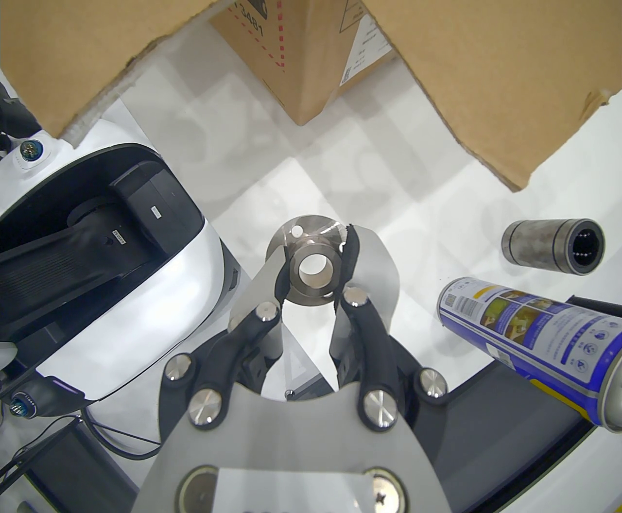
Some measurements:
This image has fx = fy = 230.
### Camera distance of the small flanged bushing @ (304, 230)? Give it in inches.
5.0 inches

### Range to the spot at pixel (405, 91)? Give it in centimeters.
24.1 centimeters

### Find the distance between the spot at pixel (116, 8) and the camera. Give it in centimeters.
7.8 centimeters

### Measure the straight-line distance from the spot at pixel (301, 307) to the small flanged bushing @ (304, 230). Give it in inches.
5.8 inches

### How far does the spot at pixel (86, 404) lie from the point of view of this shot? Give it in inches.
20.0 inches

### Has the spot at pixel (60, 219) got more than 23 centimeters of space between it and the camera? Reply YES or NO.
YES

